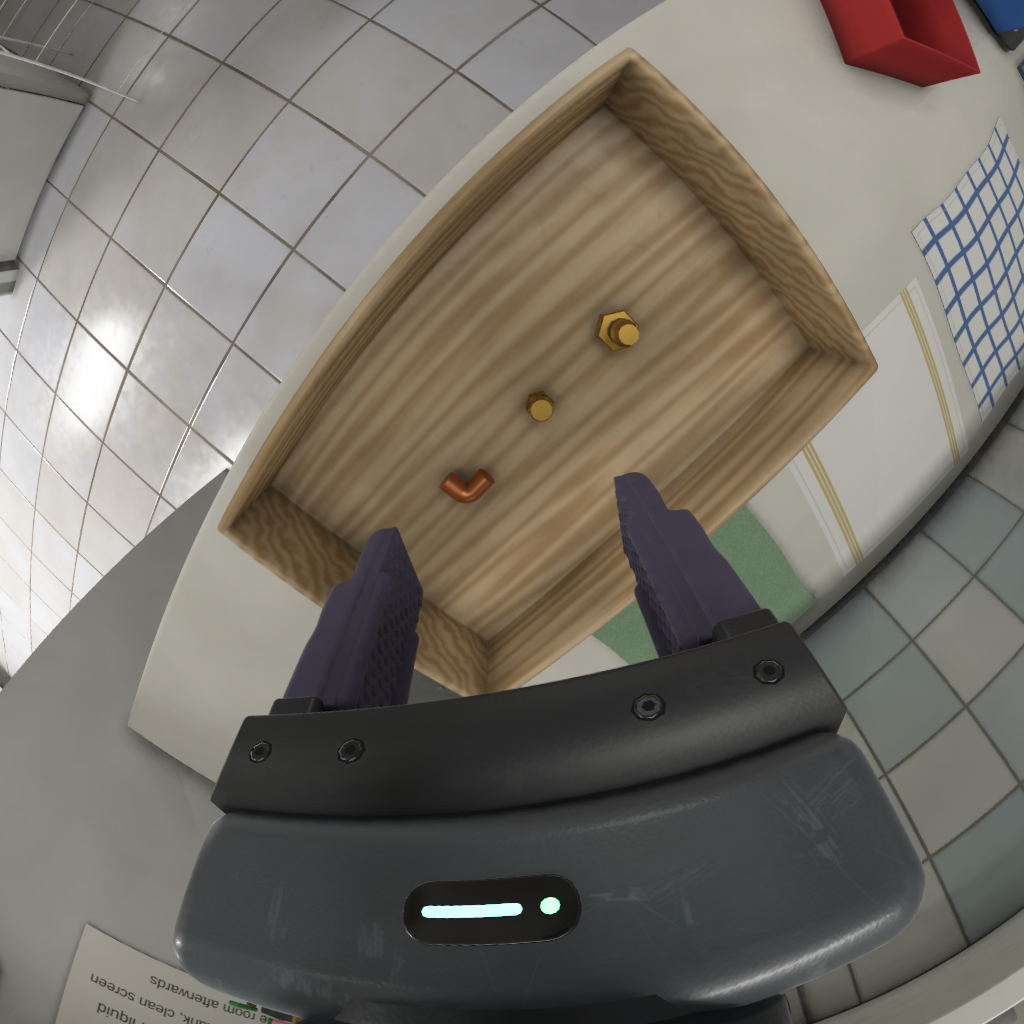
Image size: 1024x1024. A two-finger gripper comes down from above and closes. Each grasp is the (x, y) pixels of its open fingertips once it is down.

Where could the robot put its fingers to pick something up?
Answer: [[511, 411], [564, 394]]

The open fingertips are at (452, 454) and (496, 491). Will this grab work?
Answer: Yes

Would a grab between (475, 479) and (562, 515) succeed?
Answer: No

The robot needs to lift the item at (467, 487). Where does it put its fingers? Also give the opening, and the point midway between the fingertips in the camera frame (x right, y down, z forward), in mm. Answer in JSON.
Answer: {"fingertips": [[428, 474], [504, 486]], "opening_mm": 61, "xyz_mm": [-36, -25, 368]}

